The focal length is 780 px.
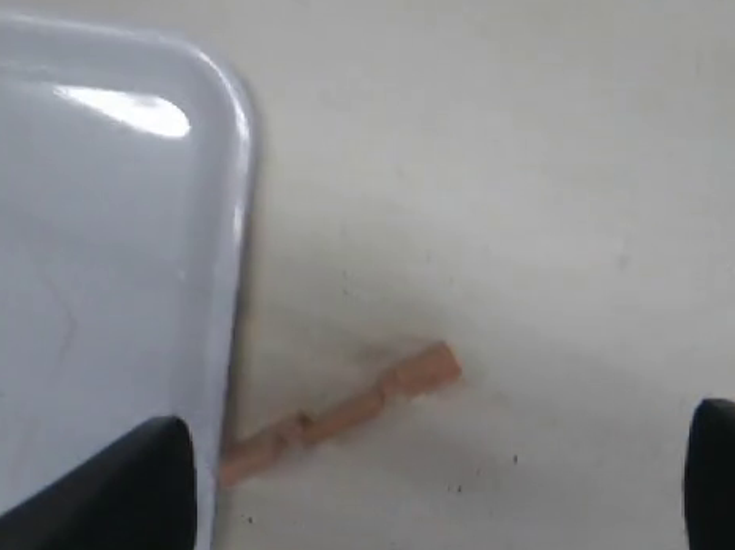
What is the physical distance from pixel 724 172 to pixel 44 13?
21.1 centimetres

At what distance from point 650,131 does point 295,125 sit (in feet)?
0.363

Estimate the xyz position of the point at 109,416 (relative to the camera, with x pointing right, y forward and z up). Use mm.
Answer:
(-77, 240, -43)

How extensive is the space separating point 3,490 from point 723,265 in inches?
9.10

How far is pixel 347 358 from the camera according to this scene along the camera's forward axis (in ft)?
0.790

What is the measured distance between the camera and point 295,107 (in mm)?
240

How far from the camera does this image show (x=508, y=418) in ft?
0.792

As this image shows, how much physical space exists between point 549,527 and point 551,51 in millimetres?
149

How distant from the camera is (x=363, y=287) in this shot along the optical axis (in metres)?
0.240

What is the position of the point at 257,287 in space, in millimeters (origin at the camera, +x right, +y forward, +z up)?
(-33, 240, -4)

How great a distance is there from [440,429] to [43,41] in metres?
0.165

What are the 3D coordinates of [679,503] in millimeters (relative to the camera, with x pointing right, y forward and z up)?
(99, 242, -72)

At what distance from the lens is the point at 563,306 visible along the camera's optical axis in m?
0.241

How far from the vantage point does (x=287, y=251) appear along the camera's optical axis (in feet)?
0.788

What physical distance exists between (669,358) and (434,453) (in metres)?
0.080

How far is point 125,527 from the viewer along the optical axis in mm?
98

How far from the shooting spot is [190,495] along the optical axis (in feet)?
0.391

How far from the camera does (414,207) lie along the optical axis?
240 millimetres
